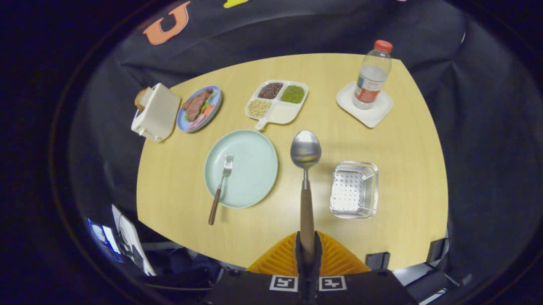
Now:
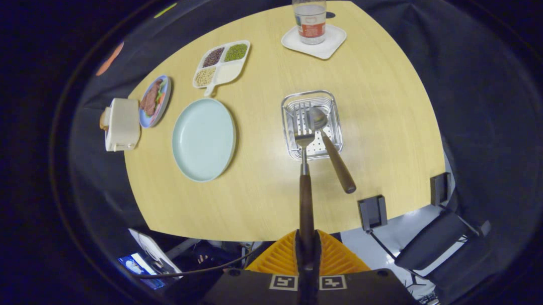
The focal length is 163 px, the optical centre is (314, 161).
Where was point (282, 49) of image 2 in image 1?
[335, 106]
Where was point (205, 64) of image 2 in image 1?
[260, 94]
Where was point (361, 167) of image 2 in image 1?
[377, 228]
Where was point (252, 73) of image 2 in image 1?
[304, 122]
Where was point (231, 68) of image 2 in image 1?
[286, 109]
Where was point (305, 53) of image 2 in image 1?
[355, 116]
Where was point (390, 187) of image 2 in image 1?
[396, 246]
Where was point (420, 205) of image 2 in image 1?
[417, 262]
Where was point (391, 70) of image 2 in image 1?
[421, 146]
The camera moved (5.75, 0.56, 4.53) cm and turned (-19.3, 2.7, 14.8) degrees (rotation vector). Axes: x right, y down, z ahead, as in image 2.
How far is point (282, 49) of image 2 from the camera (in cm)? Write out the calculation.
In image 1: (335, 106)
Lens distortion: too large to triangulate
Depth ≈ 29.0 cm
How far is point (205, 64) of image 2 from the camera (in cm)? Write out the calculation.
In image 1: (260, 94)
Lens distortion: too large to triangulate
Depth ≈ 28.4 cm
